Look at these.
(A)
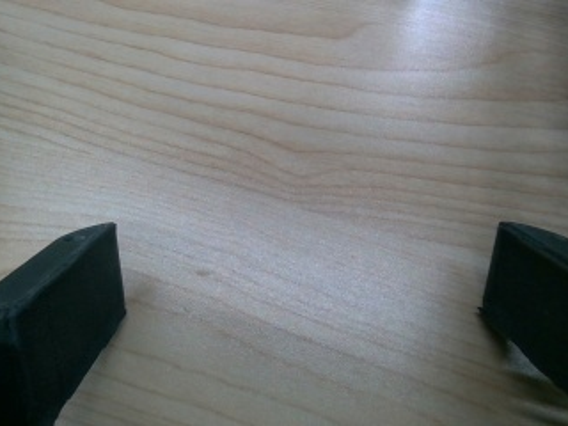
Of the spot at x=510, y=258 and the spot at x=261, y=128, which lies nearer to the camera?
the spot at x=510, y=258
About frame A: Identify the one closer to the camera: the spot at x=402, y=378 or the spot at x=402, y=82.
the spot at x=402, y=378
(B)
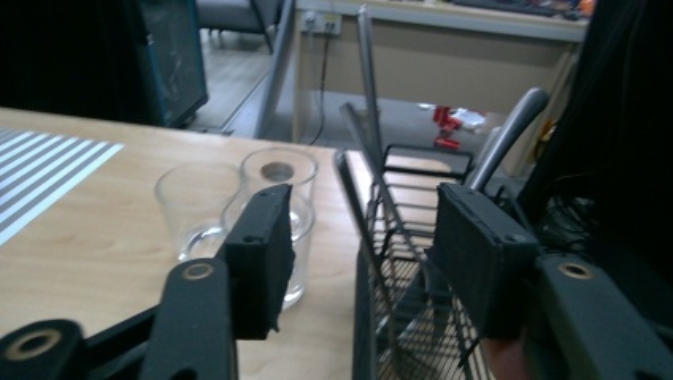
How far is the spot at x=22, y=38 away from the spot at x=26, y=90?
19.8 centimetres
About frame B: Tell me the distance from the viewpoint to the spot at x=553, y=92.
155.7 centimetres
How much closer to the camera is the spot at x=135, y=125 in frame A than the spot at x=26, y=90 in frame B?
121.5 centimetres
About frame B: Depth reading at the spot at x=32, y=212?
36.8 centimetres
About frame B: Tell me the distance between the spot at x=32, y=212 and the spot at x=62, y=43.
125.4 centimetres
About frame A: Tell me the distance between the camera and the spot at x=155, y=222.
10.6 centimetres
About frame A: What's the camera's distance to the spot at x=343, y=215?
10.8 centimetres
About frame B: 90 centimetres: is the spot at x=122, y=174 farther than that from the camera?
no
